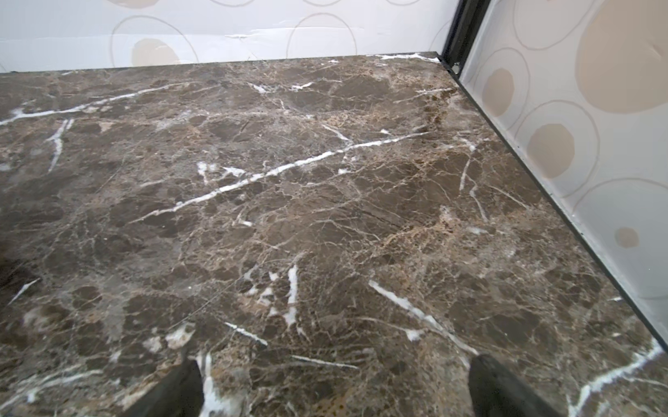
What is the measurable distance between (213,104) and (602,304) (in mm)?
377

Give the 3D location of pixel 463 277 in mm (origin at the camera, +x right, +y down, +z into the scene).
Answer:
(93, 47, 197)

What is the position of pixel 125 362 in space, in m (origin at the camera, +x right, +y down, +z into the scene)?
(-0.119, 0.083, 0.158)

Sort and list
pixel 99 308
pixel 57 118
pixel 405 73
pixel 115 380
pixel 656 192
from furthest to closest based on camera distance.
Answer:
pixel 405 73
pixel 57 118
pixel 656 192
pixel 99 308
pixel 115 380

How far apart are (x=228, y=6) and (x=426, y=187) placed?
0.32 meters

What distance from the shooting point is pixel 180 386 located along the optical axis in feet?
0.27

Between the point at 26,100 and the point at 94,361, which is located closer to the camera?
the point at 94,361

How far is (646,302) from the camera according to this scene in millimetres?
234

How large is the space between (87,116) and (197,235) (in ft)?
0.64

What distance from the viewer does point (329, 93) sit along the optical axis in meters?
0.32

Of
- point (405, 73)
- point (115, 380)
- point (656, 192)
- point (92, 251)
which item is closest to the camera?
point (115, 380)

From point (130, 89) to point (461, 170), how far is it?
36.1 cm

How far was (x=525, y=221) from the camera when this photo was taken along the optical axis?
22.8 centimetres

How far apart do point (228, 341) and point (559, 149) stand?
36.7cm

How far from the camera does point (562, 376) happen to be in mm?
162

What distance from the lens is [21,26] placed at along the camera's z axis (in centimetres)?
32.6

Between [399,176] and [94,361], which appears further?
[399,176]

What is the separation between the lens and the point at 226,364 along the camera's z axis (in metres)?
0.16

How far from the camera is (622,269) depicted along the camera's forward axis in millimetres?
251

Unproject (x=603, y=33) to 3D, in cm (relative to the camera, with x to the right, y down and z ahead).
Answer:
(24.7, -15.0, 25.2)

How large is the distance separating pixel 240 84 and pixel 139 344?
266 millimetres

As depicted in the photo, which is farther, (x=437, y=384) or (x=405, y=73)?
(x=405, y=73)

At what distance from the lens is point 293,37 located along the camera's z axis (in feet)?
1.27
